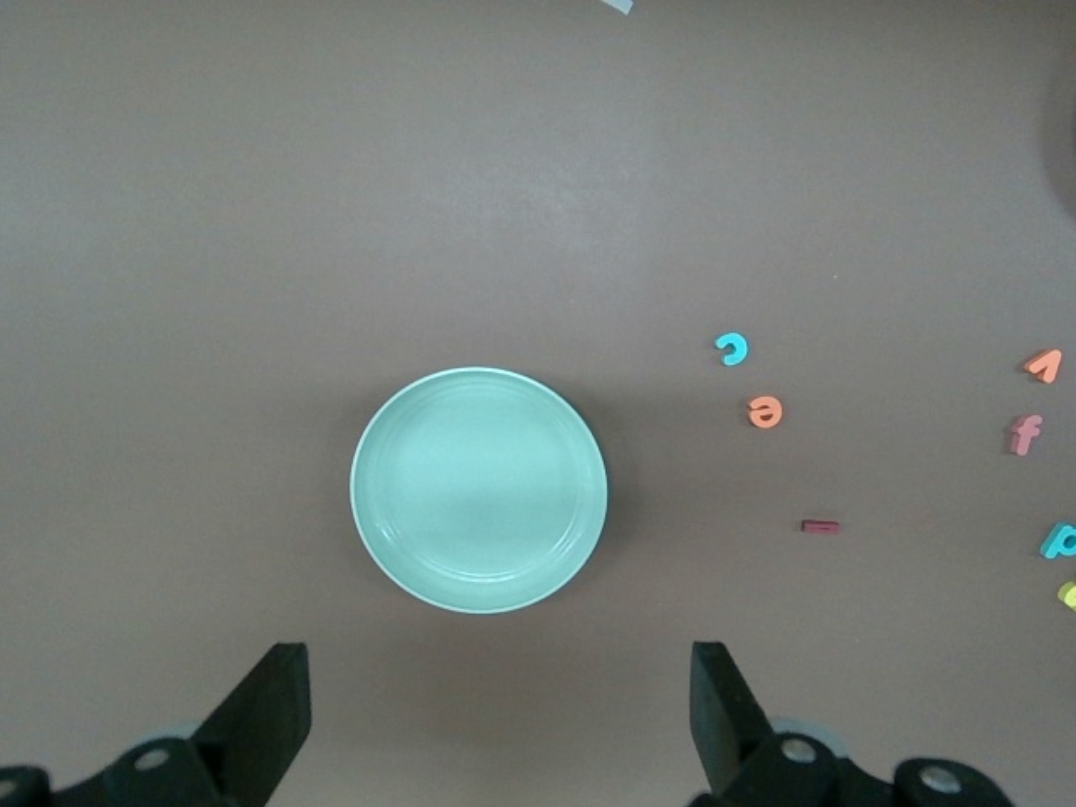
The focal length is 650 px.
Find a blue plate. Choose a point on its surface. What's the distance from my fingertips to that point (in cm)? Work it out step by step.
Where the fingertips would meet: pixel (502, 657), depth ≈ 16.4 cm
Blue plate: pixel (479, 491), depth ≈ 52.3 cm
Ahead = object depth - fingertip depth = 52.3 - 16.4 = 35.9 cm
Right of the fingertips ≈ -4.0 cm
Down from the fingertips ≈ 0.2 cm
Straight-line distance = sqrt(ahead^2 + right^2 + down^2) = sqrt(35.9^2 + (-4.0)^2 + 0.2^2) = 36.1 cm
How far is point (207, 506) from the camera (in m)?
0.53
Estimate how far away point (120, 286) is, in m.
0.50
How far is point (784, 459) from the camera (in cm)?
52.0
